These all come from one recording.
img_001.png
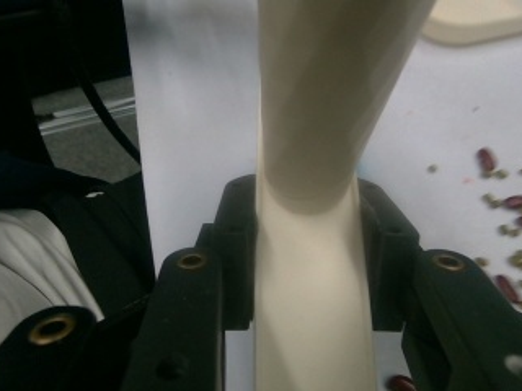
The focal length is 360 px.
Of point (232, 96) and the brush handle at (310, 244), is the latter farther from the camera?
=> no
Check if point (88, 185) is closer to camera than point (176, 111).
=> no
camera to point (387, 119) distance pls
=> approx. 0.232 metres
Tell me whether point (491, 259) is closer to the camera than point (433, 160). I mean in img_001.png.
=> yes
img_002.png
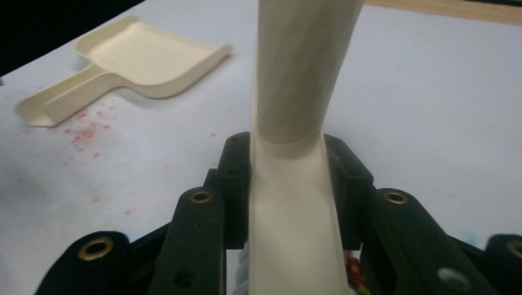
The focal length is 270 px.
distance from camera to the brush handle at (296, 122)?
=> approx. 0.093 metres
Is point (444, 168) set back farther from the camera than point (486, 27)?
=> no
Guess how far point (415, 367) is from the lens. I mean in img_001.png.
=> approx. 0.072 metres
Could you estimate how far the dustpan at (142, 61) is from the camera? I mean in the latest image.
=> approx. 0.299 metres
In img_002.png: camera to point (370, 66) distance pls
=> approx. 0.257 metres
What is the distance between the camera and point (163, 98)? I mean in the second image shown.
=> approx. 0.254 metres
